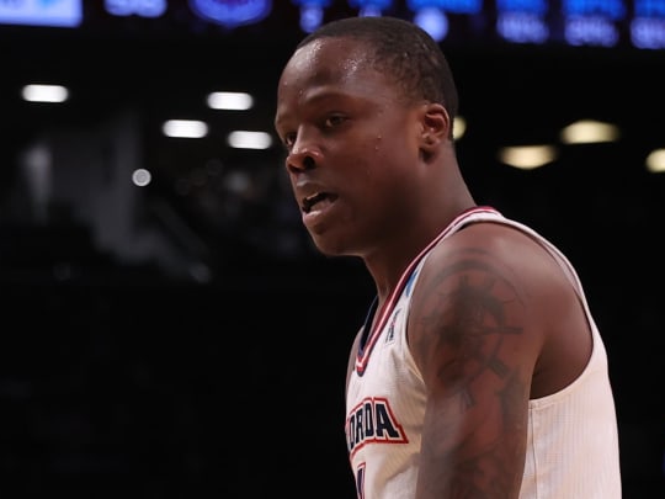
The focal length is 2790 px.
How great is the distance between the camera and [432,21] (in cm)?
1174

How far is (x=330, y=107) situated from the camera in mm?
3596

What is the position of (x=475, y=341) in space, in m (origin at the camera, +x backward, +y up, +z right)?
(-3.16, -0.10, 0.16)

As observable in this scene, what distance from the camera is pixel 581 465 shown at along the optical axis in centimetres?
345

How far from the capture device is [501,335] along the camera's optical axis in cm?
318

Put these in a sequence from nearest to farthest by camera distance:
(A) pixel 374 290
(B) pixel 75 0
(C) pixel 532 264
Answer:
(C) pixel 532 264
(B) pixel 75 0
(A) pixel 374 290

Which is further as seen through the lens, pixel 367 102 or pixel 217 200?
pixel 217 200

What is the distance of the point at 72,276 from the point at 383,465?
10.7 metres

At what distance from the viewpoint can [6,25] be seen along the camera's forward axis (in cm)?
1137

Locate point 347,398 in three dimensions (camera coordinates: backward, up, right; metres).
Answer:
(-3.89, -0.21, 0.02)

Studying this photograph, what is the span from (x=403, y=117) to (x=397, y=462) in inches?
17.9

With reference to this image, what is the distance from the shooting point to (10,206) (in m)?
14.7

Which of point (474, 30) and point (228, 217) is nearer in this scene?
point (474, 30)

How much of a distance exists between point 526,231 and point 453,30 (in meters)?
8.44

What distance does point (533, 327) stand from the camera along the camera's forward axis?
326 cm

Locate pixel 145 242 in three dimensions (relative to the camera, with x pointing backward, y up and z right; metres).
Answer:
(-14.76, 0.04, -0.98)

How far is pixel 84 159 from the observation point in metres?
15.0

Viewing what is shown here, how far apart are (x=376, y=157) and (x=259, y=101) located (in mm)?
11582

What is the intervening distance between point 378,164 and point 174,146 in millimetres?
11561

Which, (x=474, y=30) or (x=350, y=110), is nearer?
(x=350, y=110)

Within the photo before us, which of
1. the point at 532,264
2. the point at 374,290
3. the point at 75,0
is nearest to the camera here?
the point at 532,264

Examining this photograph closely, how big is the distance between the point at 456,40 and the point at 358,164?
8.28 metres

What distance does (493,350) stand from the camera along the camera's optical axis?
10.4 feet
